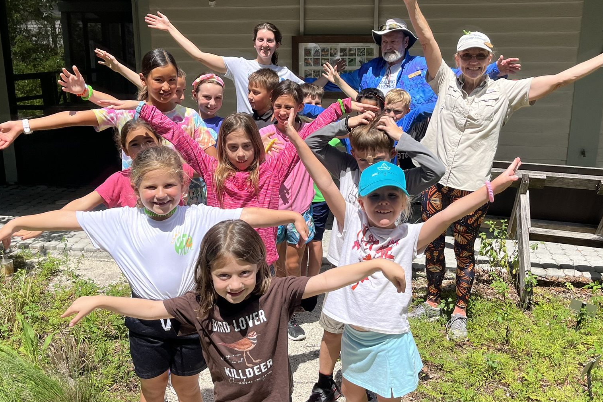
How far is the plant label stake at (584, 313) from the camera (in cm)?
364.3
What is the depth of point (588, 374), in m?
2.73
